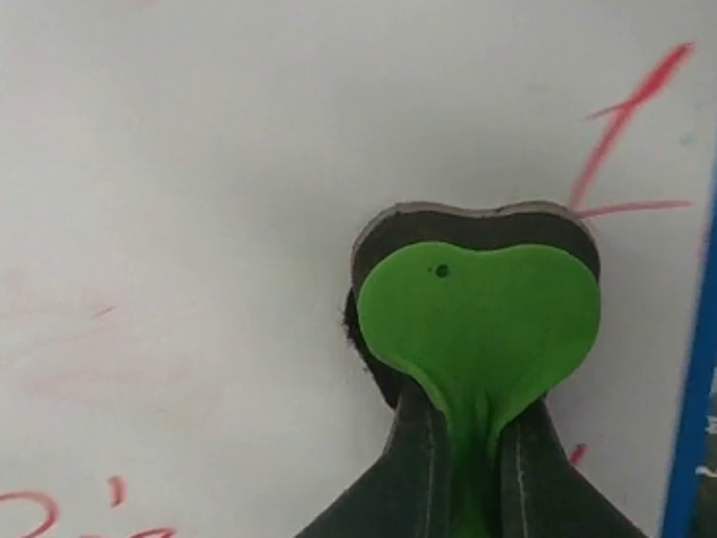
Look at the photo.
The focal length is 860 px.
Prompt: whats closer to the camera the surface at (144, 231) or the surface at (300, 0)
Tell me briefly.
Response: The surface at (300, 0) is the nearer one.

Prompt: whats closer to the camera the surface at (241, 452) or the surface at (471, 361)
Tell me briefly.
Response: The surface at (471, 361) is the nearer one.

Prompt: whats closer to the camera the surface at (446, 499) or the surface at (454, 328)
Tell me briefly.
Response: The surface at (446, 499) is the nearer one.

